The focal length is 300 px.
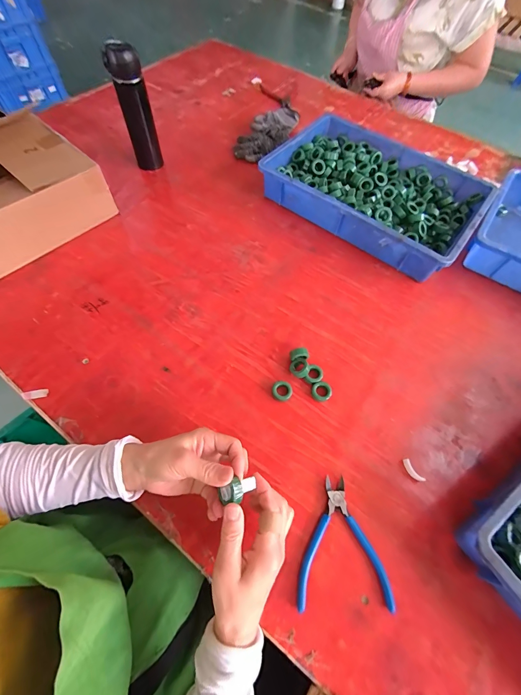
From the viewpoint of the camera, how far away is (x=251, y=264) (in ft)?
1.94

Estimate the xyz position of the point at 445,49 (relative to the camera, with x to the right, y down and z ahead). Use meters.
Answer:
(0.593, -0.954, 0.945)

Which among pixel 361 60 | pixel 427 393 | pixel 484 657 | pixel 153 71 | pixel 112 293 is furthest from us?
pixel 361 60

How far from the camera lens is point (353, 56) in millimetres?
1073

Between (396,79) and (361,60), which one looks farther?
(361,60)

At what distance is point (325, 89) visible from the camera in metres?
0.92

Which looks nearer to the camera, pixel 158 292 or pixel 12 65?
pixel 158 292

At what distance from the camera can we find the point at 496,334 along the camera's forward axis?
0.54 m

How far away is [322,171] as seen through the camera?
2.164 feet

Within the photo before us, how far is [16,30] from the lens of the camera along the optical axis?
1.59m

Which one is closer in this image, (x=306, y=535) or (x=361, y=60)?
(x=306, y=535)

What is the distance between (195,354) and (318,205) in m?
0.39

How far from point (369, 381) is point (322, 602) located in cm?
29.8

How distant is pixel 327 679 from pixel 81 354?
0.53 metres

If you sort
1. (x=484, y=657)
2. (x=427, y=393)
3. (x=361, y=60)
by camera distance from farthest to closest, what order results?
(x=361, y=60)
(x=427, y=393)
(x=484, y=657)

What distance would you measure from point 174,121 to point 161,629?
41.84 inches

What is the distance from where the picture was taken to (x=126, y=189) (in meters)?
0.65

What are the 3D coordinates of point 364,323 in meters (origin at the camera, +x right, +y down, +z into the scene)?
(0.189, -0.043, 0.535)

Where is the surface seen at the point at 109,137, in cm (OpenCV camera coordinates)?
(-40.2, -56.1, 78.7)

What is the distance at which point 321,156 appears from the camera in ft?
2.17

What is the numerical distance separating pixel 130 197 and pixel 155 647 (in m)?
0.76

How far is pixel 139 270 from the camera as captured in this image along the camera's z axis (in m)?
0.56

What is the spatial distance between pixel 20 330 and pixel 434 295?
754 mm
